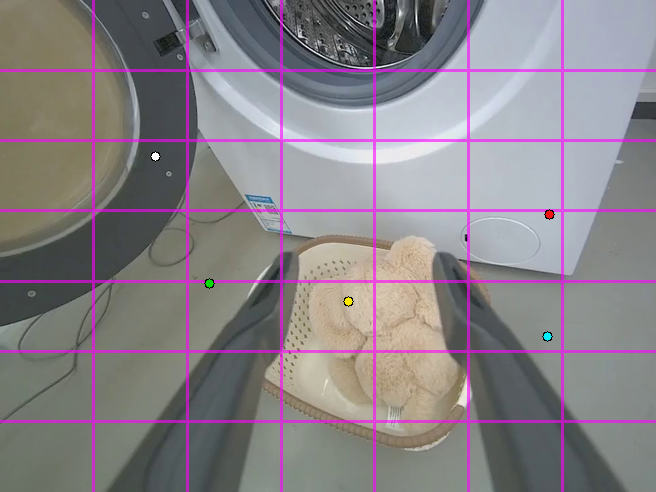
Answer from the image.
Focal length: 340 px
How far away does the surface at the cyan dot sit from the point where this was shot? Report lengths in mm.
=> around 475 mm
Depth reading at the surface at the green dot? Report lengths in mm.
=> around 777 mm
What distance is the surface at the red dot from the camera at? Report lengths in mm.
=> around 422 mm
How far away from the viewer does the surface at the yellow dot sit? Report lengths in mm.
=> around 446 mm
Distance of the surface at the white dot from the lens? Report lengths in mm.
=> around 466 mm
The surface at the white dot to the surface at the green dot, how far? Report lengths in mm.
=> around 373 mm
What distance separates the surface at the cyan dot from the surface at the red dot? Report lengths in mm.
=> around 190 mm
